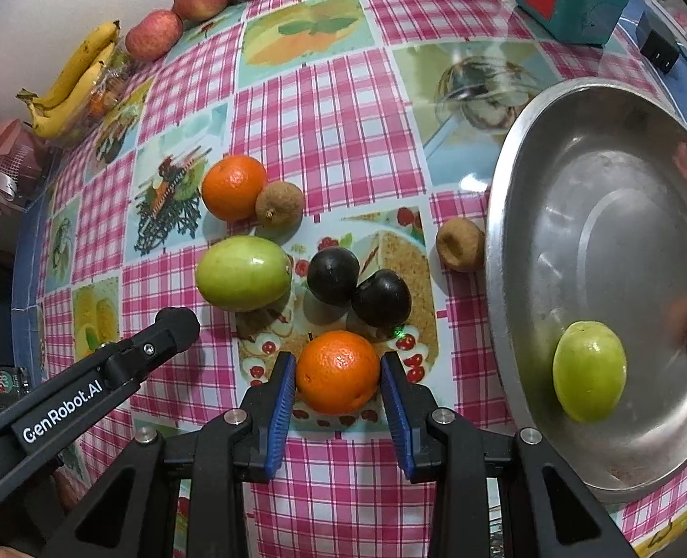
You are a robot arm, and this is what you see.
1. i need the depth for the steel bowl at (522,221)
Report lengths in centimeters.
The camera is 12.1cm from the steel bowl at (522,221).
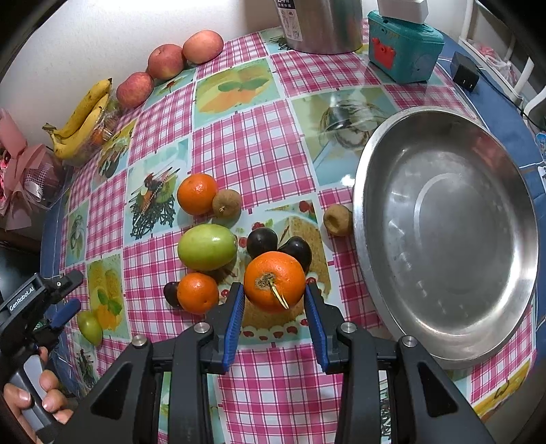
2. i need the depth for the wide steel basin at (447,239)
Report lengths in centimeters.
The camera is 13.9cm from the wide steel basin at (447,239).
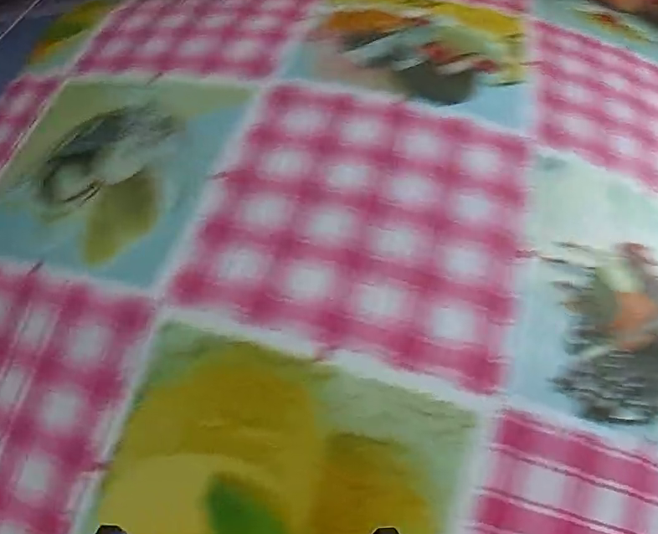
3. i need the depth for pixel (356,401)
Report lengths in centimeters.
The camera is 16.3cm from pixel (356,401).
